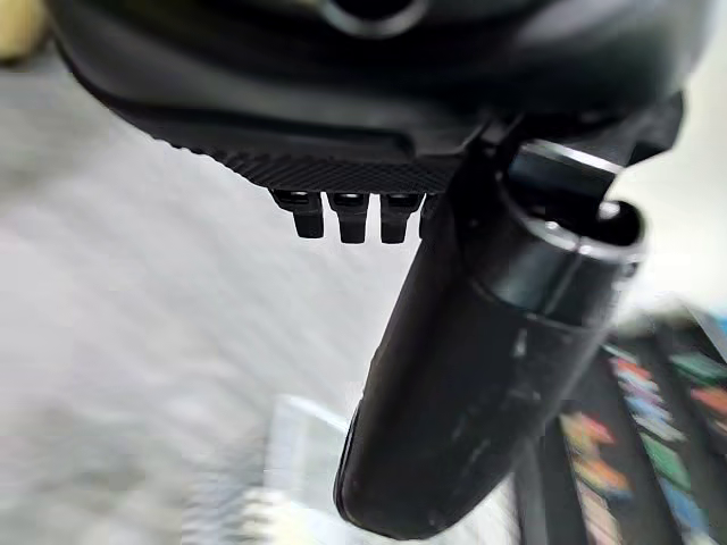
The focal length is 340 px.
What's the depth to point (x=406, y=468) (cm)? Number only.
8.0

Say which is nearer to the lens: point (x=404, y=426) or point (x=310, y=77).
point (x=310, y=77)

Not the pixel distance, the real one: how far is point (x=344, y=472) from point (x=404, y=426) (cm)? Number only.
4.1

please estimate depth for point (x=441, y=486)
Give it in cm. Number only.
7.8

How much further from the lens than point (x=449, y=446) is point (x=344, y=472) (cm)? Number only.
3.1

